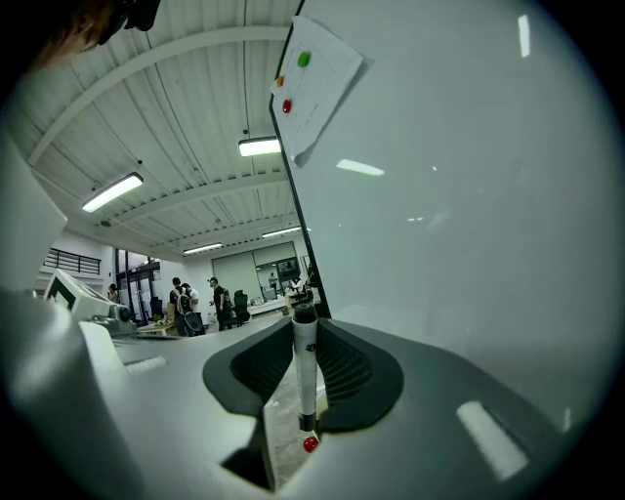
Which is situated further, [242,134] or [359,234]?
[242,134]

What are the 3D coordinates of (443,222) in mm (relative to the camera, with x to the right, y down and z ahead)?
(84, -16, 74)

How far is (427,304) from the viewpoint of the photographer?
0.300 feet

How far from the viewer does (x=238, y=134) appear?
4.480 feet

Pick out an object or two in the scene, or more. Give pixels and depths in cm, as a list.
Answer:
- white marker (306, 366): 9.5 cm

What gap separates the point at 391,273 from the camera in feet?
0.399

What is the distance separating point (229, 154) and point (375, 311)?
223.6 cm

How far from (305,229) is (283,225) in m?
3.690

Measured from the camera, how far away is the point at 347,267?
0.182 meters

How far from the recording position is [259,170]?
208.7 centimetres

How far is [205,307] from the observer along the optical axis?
3576 millimetres

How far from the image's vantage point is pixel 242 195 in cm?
254.8

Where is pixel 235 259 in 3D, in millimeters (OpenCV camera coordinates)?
(-2121, 349, 3894)

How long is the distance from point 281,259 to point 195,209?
255.0cm

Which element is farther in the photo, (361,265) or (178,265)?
(178,265)

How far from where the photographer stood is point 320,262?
0.250 m

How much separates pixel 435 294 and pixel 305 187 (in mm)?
233

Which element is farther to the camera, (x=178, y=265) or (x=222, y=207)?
(x=178, y=265)
